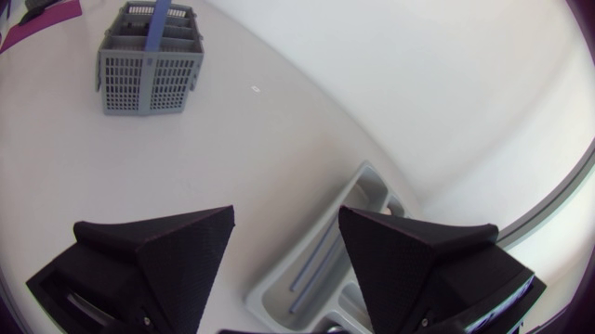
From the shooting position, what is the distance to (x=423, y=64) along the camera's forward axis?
48.6 cm

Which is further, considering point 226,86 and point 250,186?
point 226,86

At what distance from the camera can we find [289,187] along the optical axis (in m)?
0.352

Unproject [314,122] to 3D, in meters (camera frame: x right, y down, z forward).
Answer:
(0.063, -0.083, 0.516)

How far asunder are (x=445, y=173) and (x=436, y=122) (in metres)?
0.189

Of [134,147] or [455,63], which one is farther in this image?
[455,63]

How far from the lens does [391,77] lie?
0.556 meters

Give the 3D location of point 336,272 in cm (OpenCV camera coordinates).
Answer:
(6.8, 16.9, 26.9)

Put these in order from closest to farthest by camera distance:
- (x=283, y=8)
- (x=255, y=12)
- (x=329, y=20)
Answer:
(x=329, y=20) < (x=283, y=8) < (x=255, y=12)

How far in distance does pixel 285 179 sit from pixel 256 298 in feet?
0.681

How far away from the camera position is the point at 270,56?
2.063 feet

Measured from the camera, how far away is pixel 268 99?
0.471 metres

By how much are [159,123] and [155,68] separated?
0.321ft

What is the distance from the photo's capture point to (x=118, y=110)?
0.770ft

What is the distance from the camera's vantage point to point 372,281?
7.1 cm

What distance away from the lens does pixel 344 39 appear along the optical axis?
570mm

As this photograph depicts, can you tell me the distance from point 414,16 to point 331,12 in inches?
10.21
